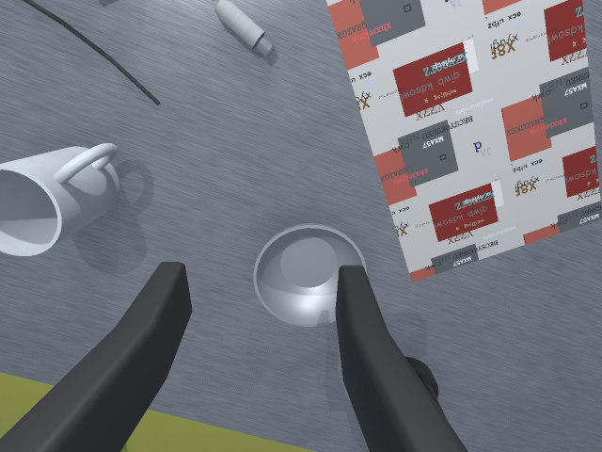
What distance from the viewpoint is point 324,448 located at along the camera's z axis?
49.5 cm

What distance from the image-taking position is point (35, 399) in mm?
1389

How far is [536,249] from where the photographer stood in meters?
0.400

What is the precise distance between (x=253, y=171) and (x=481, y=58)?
0.235 m

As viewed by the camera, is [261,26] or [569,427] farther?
[569,427]

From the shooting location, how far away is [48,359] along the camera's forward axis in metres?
0.435

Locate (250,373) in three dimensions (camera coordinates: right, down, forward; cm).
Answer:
(-6.2, 18.1, 44.9)

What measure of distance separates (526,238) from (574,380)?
0.728 ft

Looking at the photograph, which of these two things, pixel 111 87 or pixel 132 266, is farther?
pixel 132 266

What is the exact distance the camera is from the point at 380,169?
365 millimetres

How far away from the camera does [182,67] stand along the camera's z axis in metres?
0.329

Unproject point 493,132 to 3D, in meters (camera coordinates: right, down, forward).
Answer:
(0.187, -0.091, 0.355)

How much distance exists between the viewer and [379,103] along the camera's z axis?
344 millimetres

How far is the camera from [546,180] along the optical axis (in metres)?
0.373

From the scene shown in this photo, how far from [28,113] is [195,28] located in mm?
176

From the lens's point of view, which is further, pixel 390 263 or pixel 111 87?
pixel 390 263

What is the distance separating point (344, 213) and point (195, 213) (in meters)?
0.155
